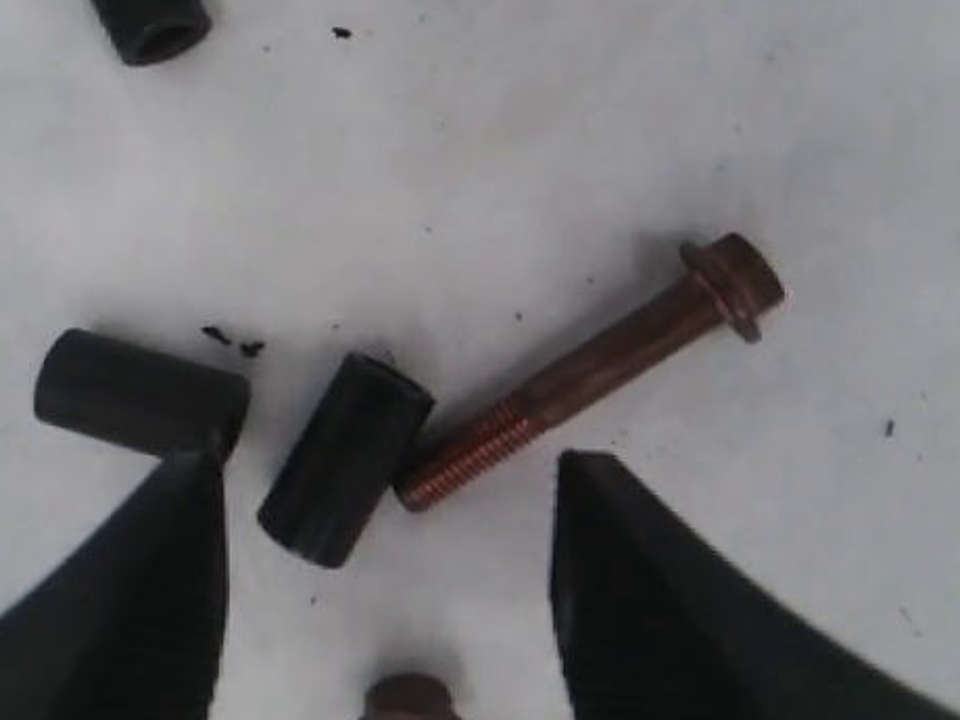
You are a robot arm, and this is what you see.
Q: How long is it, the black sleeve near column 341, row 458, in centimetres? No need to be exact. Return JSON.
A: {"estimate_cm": 3}
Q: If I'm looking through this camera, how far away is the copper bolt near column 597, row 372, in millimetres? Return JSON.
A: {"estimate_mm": 171}
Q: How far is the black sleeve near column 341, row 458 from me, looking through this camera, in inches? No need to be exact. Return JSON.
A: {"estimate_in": 7}
